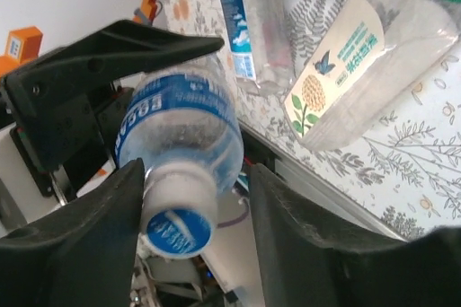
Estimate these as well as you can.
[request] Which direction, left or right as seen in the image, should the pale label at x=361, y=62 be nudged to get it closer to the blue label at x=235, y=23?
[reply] Left
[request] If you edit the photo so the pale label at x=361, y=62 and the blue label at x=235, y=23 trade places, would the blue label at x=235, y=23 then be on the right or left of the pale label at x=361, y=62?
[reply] Right
